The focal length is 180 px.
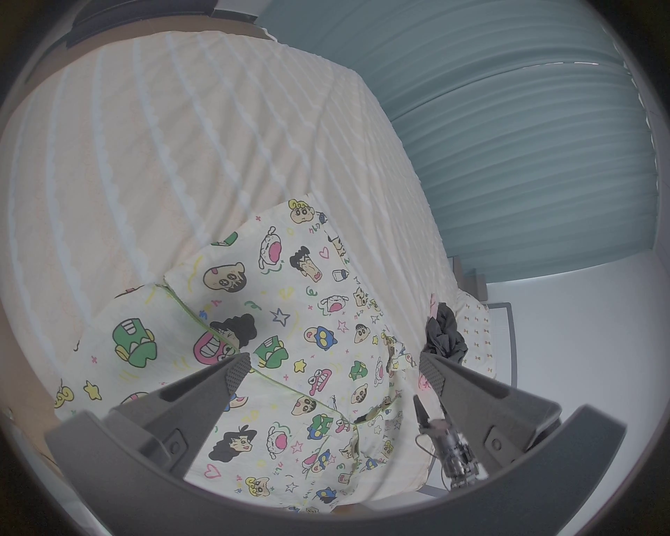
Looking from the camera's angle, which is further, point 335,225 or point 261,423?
point 335,225

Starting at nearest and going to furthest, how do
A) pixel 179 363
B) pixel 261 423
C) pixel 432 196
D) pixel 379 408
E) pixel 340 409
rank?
pixel 179 363, pixel 261 423, pixel 340 409, pixel 379 408, pixel 432 196

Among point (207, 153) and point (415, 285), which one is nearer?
point (207, 153)

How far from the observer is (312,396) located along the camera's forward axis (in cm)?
24.8

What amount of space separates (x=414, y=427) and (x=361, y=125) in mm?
1112

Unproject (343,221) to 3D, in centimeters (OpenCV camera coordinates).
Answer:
(2.0, -10.0, 37.7)

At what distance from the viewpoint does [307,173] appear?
315 mm

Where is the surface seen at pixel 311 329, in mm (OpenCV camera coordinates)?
(-36, 95, 272)

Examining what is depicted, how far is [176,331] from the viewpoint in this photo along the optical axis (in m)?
0.138

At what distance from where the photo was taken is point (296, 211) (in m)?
0.280

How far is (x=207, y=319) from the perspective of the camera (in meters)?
0.168

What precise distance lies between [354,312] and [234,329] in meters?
0.222

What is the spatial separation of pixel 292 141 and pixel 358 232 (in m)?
0.238

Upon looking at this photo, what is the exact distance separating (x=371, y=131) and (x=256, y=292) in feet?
2.378

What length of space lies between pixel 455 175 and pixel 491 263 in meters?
0.916

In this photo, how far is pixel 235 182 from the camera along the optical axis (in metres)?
0.217

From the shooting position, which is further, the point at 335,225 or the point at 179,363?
the point at 335,225

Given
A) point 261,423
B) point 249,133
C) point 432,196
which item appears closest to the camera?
point 261,423

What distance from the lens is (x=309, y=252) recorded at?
0.291 m

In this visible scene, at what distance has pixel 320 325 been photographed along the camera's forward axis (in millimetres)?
285

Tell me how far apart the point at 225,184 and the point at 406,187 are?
0.771 meters

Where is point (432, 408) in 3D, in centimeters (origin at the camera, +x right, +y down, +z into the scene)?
(46.9, 67.2, 66.5)

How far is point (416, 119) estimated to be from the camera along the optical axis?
95.7 centimetres
